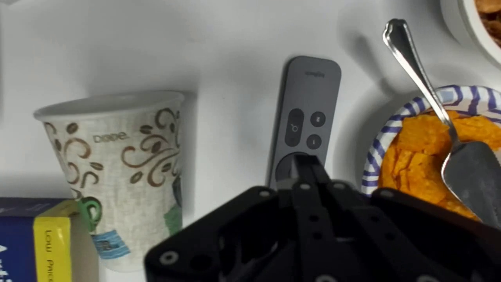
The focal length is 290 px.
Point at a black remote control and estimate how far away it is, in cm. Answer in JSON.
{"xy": [313, 90], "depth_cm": 23.9}
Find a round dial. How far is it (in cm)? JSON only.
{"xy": [282, 168], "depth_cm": 24.8}
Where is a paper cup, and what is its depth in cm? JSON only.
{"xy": [129, 168], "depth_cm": 17.0}
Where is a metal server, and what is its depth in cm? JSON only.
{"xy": [420, 74], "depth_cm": 21.1}
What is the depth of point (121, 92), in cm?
23.2
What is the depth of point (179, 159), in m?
0.203
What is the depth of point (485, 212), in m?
0.232
